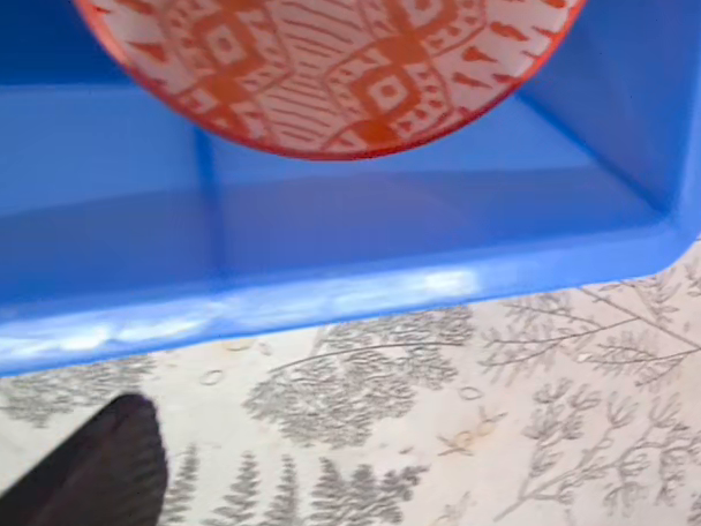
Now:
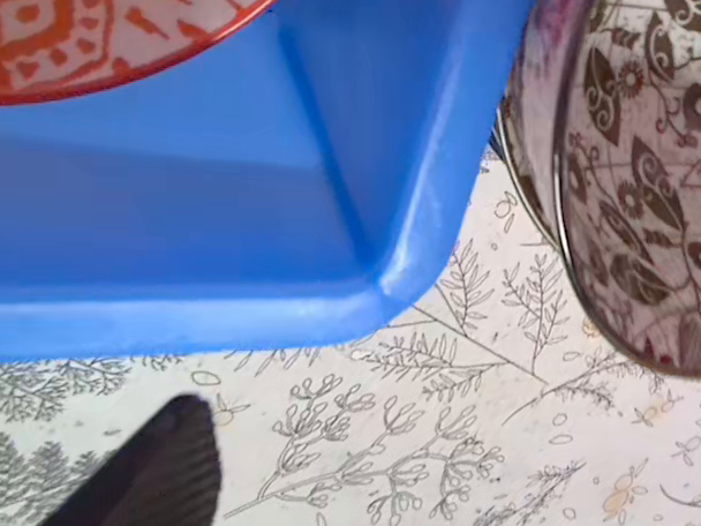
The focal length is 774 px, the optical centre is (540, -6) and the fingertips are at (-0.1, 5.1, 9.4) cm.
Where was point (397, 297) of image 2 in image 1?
[685, 231]
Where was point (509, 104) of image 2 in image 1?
out of view
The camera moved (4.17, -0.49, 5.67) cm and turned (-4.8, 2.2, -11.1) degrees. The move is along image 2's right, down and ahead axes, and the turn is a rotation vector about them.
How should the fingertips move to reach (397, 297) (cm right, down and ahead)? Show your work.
Match in image 1: (685, 231)
Lens distortion: small
Without the rotation = (685, 231) rotated by (4.8, -2.2, 11.1) degrees = (611, 181)
Parallax in x = 611 - 397 = 214 px
Pixels from centre = 611 - 540 = 71 px
Depth = (focal length * move right - pixels from centre * move ahead) / parallax = (774 * 4.17 - 71 * 5.67) / 214 = (3227.58 - 402.57) / 214 = 2825.01 / 214 = 13.2 cm
Right of the camera ≈ -2.4 cm
Down from the camera ≈ 4.8 cm
Offset = (right, down, depth) - fingertips = (-2.4, 4.8, 13.2) - (-0.1, 5.1, 9.4) = (-2.3, -0.3, 3.8) cm
Between the fingers? no
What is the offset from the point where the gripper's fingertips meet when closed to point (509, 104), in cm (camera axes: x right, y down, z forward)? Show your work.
Match in image 1: out of view, so can't triangulate
Estimated depth ≈ 13.0 cm
Right of the camera = (x - centre x) * depth / focal length = (509 - 540) * 13.0 / 774 = -0.5 cm
Down from the camera = (y - centre y) * depth / focal length = (104 - (-6)) * 13.0 / 774 = 1.8 cm
Offset = (right, down, depth) - fingertips = (-0.5, 1.8, 13.0) - (-0.1, 5.1, 9.4) = (-0.4, -3.3, 3.6) cm
Between the fingers? no
